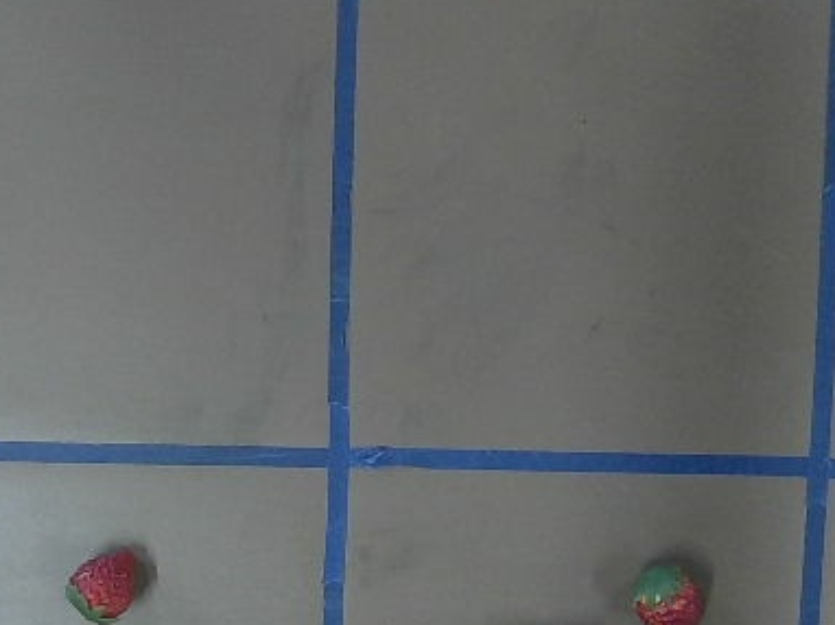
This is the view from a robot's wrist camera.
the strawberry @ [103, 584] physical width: 38 mm.
